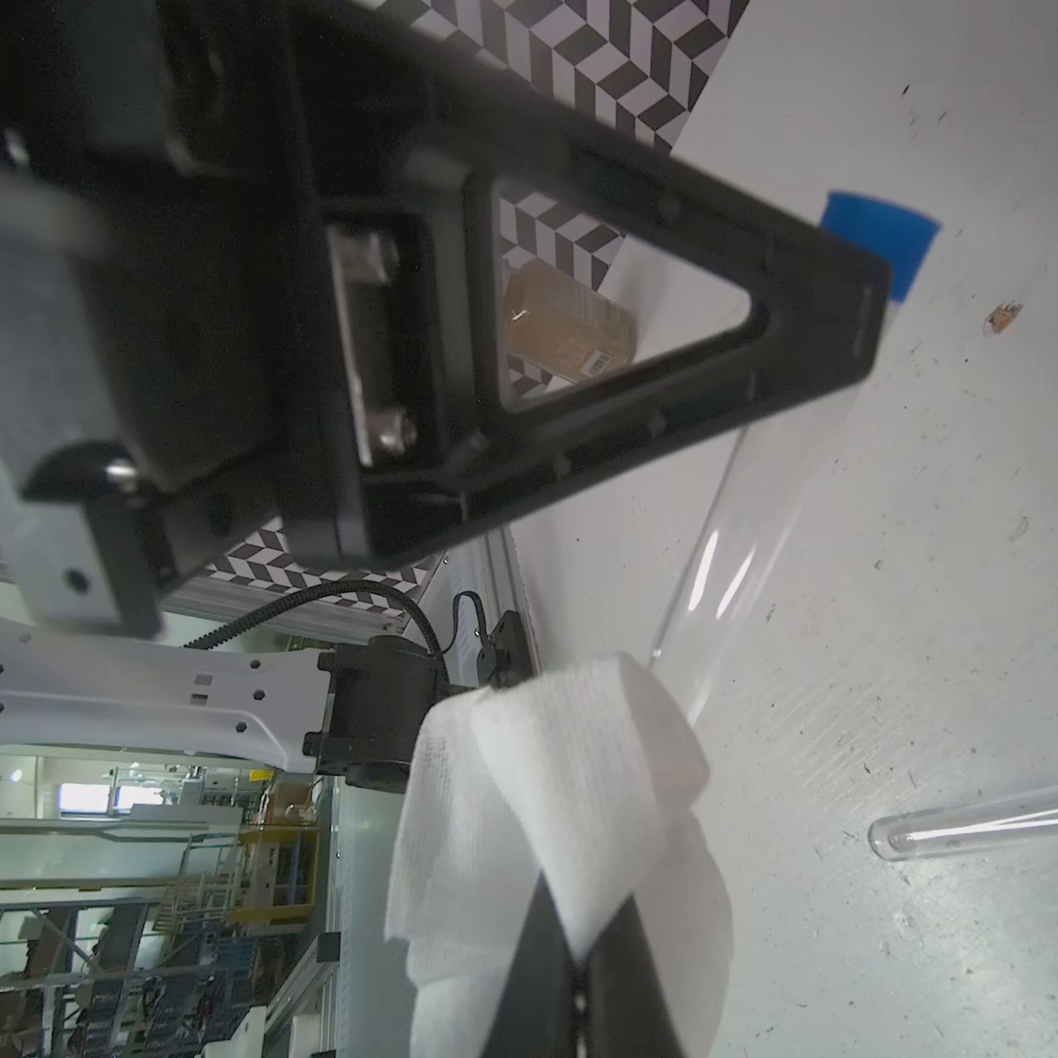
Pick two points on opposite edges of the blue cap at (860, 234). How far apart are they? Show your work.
True size ≈ 1.5 cm
Edge pixels: (822, 216), (922, 264)
Apparent size = √((922 − 822)² + (264 − 216)²) = 111 px
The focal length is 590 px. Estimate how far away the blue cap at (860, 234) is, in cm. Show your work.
Depth = focal length × true size / apparent size = 590 × 1.5 / 111 = 8.0 cm
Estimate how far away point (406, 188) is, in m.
0.072
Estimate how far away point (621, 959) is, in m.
0.068
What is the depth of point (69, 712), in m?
0.307
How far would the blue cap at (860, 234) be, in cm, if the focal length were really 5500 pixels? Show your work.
Depth = focal length × true size / apparent size = 5500 × 1.5 / 111 = 74.3 cm
